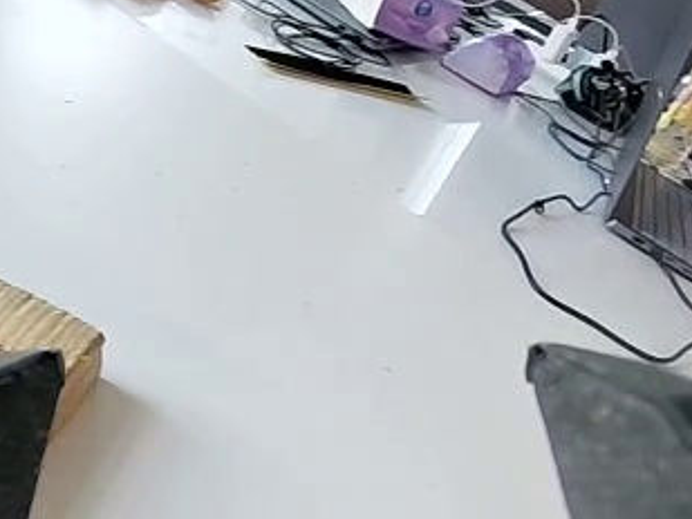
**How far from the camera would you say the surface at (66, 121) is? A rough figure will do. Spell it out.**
Four hundred one millimetres

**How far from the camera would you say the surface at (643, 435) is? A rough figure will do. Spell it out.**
Seventy-two millimetres

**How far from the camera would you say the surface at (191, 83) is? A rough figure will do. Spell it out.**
Five hundred twenty-five millimetres

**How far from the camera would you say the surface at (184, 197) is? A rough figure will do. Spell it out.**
Three hundred ninety-two millimetres

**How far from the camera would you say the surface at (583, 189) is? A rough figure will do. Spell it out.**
Seven hundred fifty-four millimetres

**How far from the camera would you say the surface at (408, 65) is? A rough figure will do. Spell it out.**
Eight hundred thirty-three millimetres

